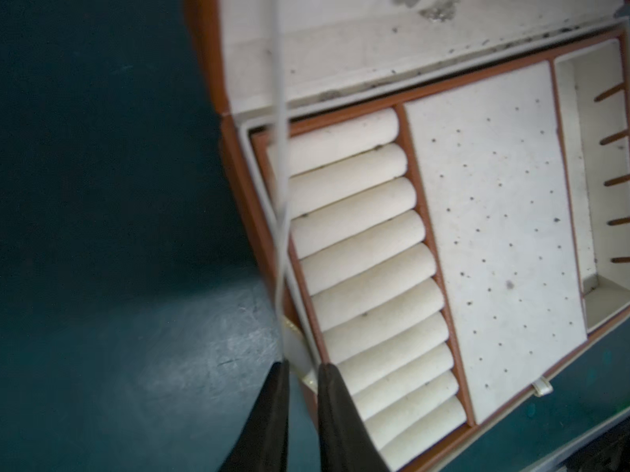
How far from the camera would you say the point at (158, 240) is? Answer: about 133 mm
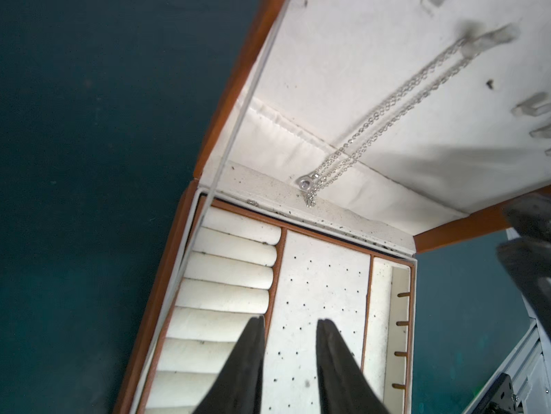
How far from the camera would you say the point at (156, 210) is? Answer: about 185 mm
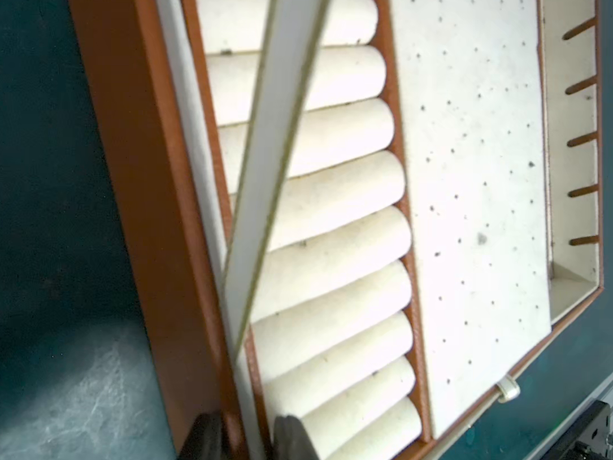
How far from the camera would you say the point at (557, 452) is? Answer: about 372 mm
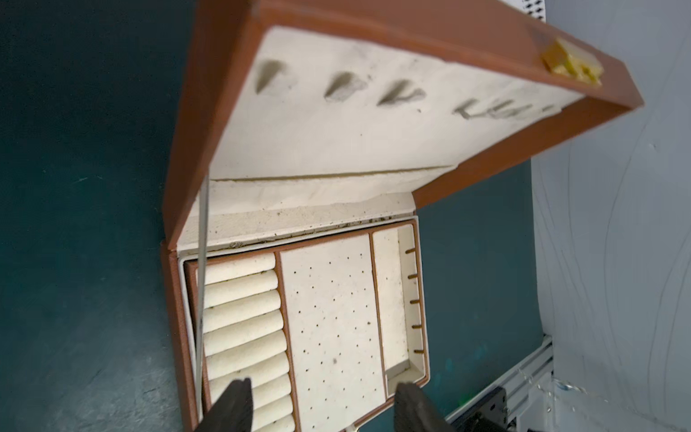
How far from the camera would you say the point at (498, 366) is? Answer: about 520 mm
